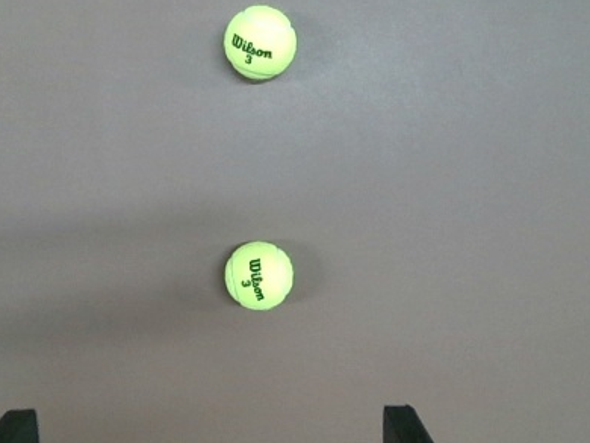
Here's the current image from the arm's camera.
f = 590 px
the surface at x=171, y=378 distance from lens (mm):
641
the surface at x=46, y=266 distance from lens (mm):
610
the surface at x=76, y=99 distance from lens (mm):
585
the surface at x=507, y=2 distance from lens (mm):
606
the surface at x=294, y=59 distance from lens (mm):
598
